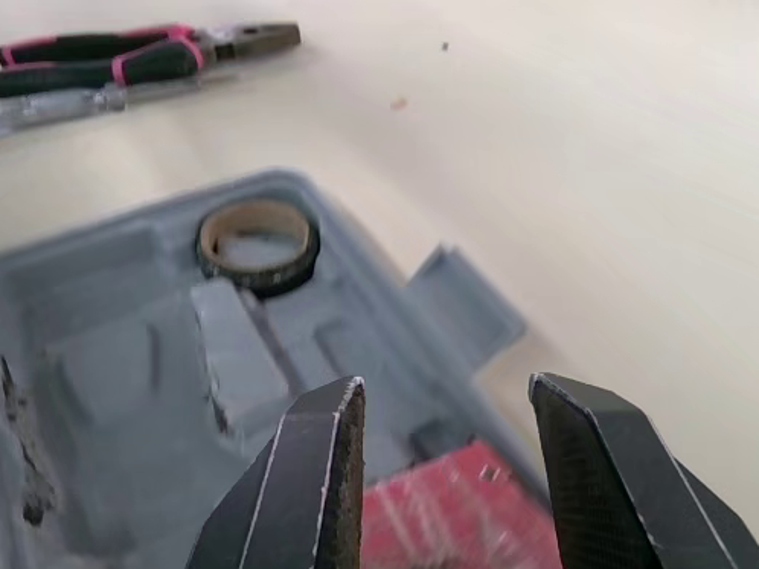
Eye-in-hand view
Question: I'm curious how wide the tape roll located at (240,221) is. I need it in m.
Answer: 0.040

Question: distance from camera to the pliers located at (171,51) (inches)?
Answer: 11.6

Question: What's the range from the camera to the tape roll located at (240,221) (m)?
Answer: 0.216

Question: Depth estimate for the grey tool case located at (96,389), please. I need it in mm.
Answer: 173

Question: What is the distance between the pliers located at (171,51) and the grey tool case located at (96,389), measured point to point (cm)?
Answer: 20.4

